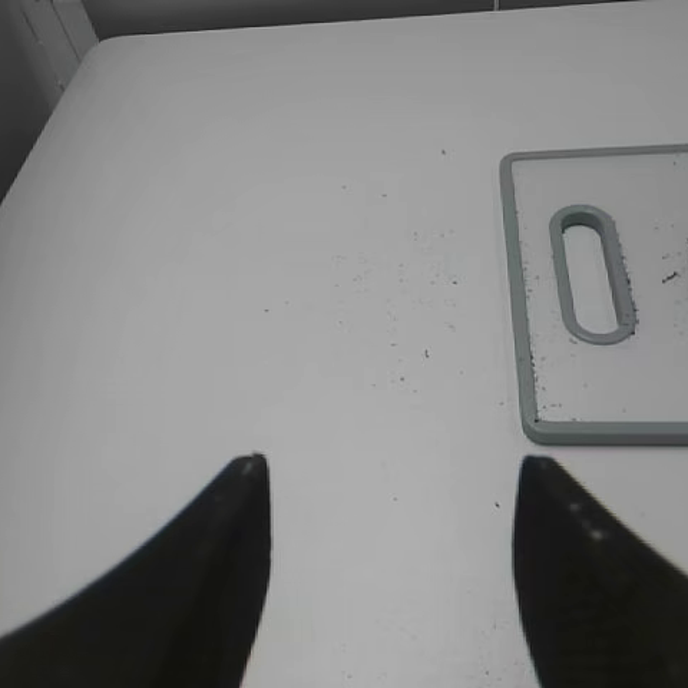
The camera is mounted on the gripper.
How far should I advance the hand so its fingertips are level with the board at [533, 287]? Give it in cm.
Answer: 30.6 centimeters
Tell me which way, left or right, the TCP should go for the board at [533, 287].
Answer: right
